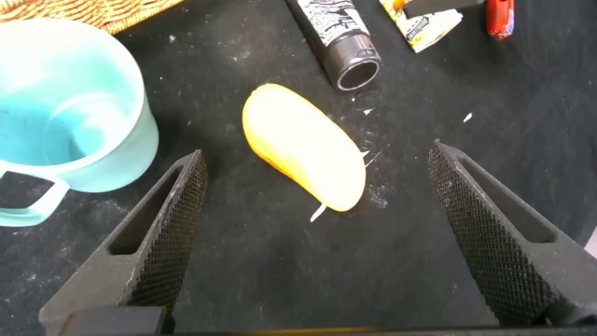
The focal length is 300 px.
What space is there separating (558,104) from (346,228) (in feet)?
1.14

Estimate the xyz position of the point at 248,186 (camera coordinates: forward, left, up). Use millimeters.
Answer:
(253, 37, -16)

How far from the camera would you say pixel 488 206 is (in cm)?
8.5

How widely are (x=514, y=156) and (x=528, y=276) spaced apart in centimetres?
34.0

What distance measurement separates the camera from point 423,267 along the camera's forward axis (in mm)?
278

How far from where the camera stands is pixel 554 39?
417mm

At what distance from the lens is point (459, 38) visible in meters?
0.37

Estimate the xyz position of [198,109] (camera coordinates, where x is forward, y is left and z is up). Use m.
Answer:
(0.256, 0.080, 0.049)

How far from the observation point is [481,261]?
88 mm

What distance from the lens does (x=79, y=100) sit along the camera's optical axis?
21.0 cm

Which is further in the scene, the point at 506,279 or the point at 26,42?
the point at 26,42

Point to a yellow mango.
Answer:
[303,145]

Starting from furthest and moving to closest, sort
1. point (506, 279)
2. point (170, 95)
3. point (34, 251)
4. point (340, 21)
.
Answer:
point (340, 21), point (170, 95), point (34, 251), point (506, 279)

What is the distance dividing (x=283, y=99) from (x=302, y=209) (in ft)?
0.31

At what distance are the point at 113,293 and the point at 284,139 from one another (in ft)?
0.57

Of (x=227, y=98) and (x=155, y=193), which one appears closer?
(x=155, y=193)

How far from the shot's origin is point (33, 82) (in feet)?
0.56

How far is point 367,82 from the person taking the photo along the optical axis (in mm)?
294
